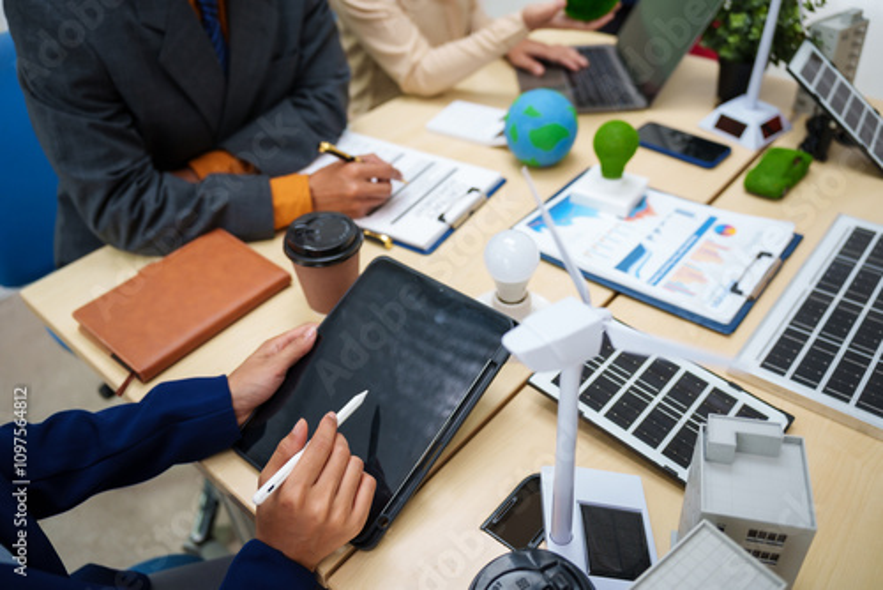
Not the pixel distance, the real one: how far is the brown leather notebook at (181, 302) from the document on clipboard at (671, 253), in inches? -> 22
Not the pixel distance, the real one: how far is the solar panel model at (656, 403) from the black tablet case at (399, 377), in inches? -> 9
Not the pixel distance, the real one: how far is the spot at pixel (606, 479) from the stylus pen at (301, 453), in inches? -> 11
